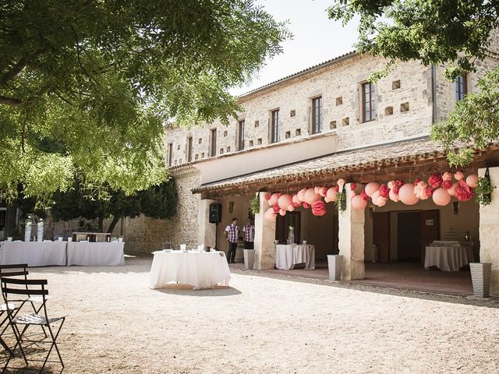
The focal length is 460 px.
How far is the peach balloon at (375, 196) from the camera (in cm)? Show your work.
Opposite edges: (377, 190), (374, 204)
Physical size ~ 30.8 cm
Apparent size = sqrt((377 - 374)**2 + (204 - 190)**2) = 14 px
Distance = focal length * physical size / apparent size = 460 * 30.8 / 14 = 1012.0 cm
